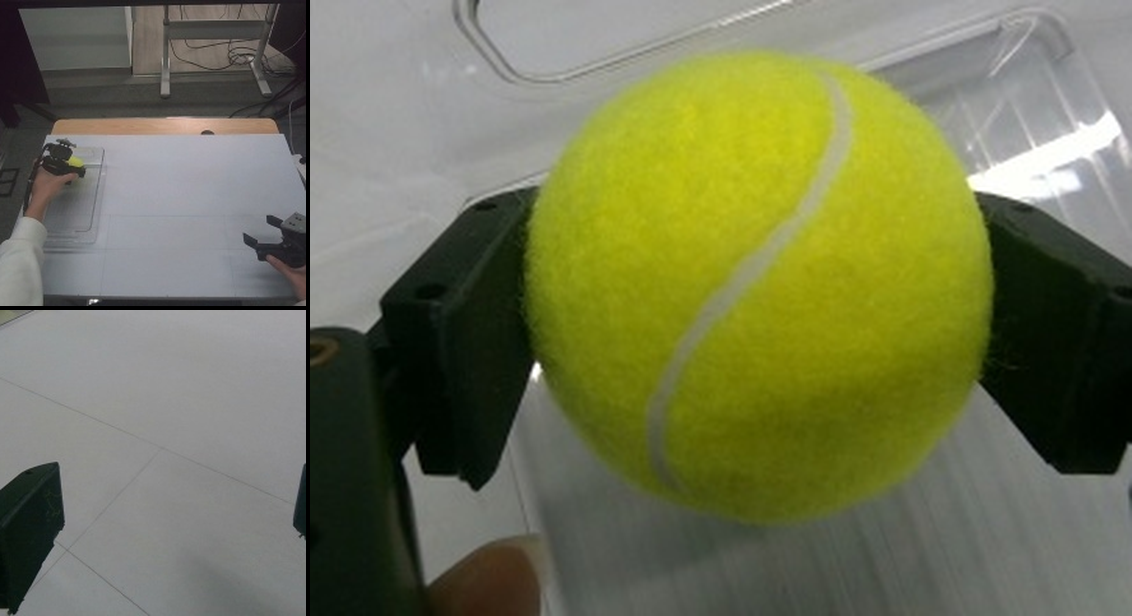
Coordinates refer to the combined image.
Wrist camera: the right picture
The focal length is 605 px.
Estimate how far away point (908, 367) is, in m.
0.08
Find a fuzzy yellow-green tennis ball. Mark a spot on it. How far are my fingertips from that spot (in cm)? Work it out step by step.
Where the fingertips would meet: at (733, 256), depth ≈ 10.8 cm
Fuzzy yellow-green tennis ball: at (758, 284), depth ≈ 7.3 cm
Forward = object depth − fingertip depth = 7.3 − 10.8 = -3.5 cm
Right of the fingertips ≈ 0.2 cm
Down from the fingertips ≈ 0.5 cm
Total distance = √(forward² + right² + down²) = √((-3.5)² + 0.2² + 0.5²) = 3.5 cm
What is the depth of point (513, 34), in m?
0.15
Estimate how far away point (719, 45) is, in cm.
14.3
